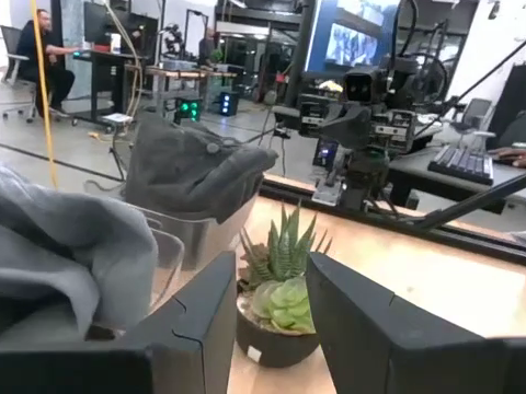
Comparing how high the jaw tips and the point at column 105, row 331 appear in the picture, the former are higher.
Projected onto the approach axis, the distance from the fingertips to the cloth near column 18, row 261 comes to 6 centimeters.
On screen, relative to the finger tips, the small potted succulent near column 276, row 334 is lower.
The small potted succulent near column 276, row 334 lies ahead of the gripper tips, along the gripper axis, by 15 centimeters.
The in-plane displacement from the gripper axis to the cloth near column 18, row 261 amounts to 12 centimeters left and 3 centimeters down.
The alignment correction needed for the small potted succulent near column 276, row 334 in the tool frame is 3 centimeters right and 16 centimeters down.
